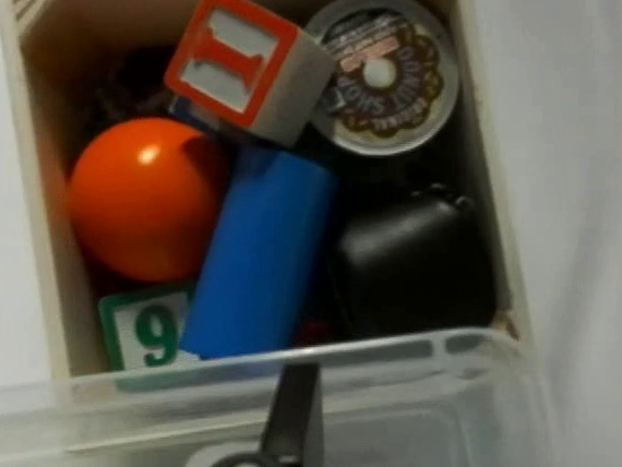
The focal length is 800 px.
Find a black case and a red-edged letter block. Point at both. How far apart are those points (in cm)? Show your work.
Black case: at (415, 262), depth ≈ 23.3 cm
Red-edged letter block: at (235, 60), depth ≈ 20.4 cm
Difference across the image ≈ 6.9 cm
Depth difference = 23.3 − 20.4 = 2.9 cm
Distance = √(difference across the image² + depth difference²) = √(6.9² + 2.9²) = 7.5 cm
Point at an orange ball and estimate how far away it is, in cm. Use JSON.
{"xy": [142, 207], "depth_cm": 22.0}
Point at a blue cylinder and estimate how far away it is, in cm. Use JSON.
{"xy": [262, 246], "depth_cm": 22.0}
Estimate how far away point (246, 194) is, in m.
0.22
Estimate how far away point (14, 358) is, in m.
0.27
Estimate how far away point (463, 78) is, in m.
0.24
